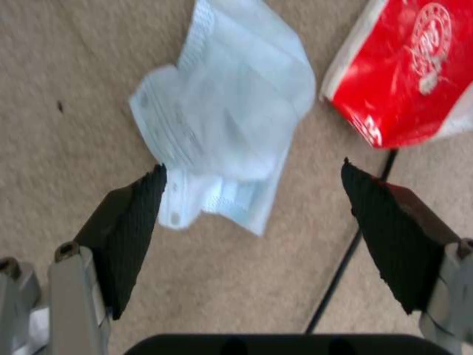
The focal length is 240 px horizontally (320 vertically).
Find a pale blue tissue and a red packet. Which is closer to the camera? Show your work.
Pale blue tissue: pixel (226, 123), depth ≈ 15.5 cm
Red packet: pixel (409, 74), depth ≈ 19.1 cm
Comparison: 15.5 < 19.1
Closer to the camera: pale blue tissue
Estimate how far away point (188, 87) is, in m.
0.147
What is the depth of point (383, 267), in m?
0.100
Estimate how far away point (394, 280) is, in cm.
9.4
